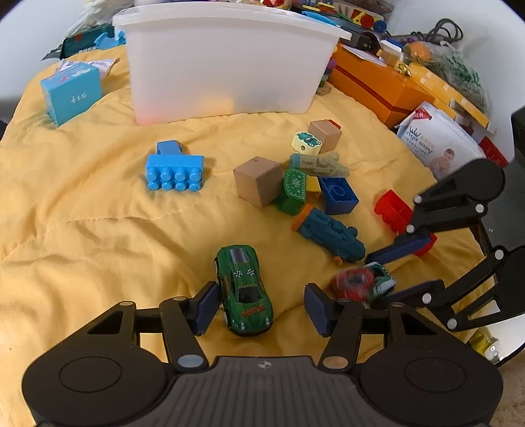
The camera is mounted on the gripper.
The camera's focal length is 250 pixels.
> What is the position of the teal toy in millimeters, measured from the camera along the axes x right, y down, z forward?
(53, 1, 191)
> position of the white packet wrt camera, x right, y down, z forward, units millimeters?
(269, -143, 288)
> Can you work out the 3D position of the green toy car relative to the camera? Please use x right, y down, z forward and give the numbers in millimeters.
(-11, 34, 149)
